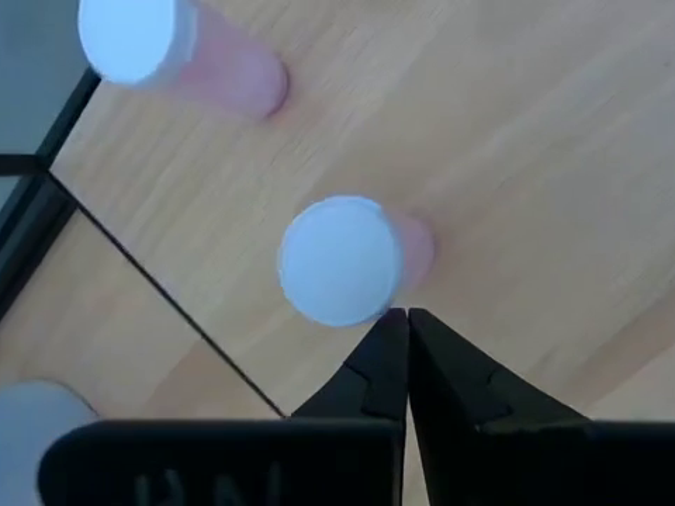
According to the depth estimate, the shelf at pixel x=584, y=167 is 13 centimetres from the camera.
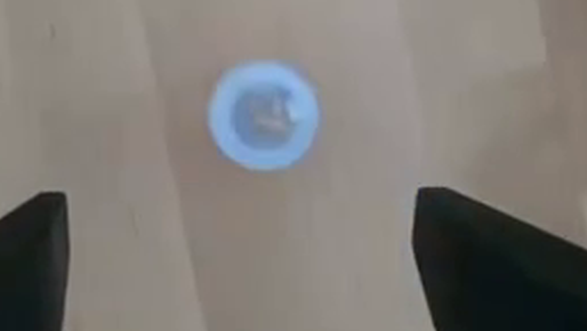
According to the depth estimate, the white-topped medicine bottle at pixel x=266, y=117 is 25 centimetres from the camera.
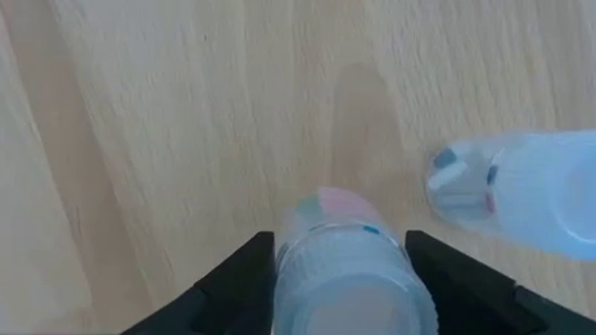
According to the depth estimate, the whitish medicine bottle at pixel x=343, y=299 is 8 centimetres from the camera.
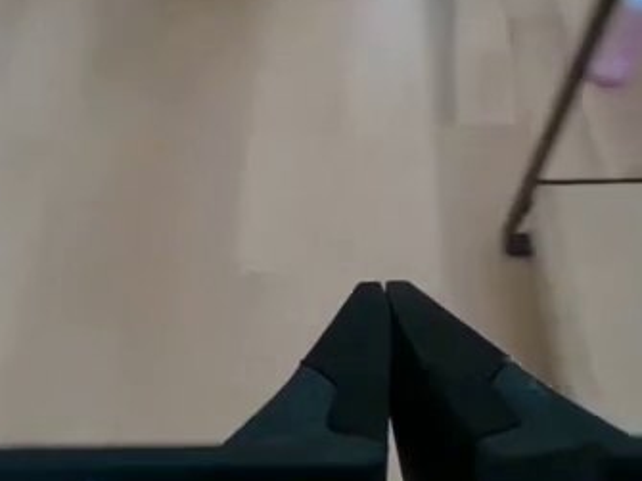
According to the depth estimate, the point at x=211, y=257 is 29 centimetres from the camera.
